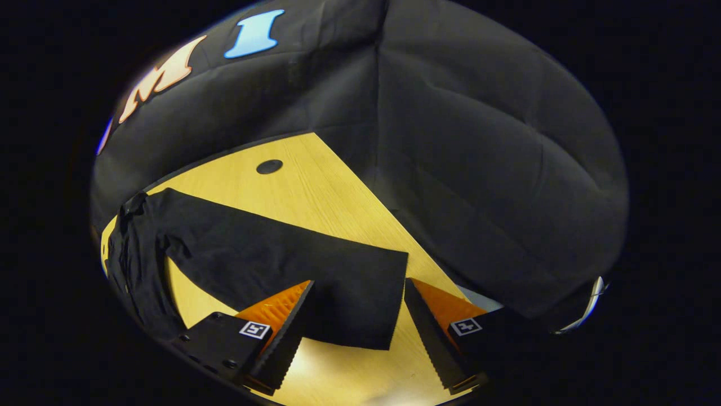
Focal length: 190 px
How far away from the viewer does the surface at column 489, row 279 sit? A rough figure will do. Approx. 51 cm
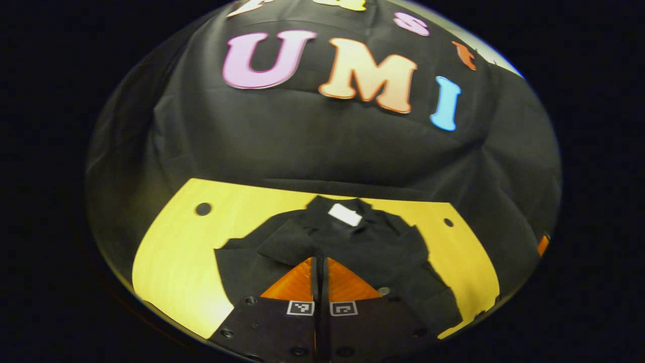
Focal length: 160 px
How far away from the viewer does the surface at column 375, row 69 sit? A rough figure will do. Approx. 41 cm
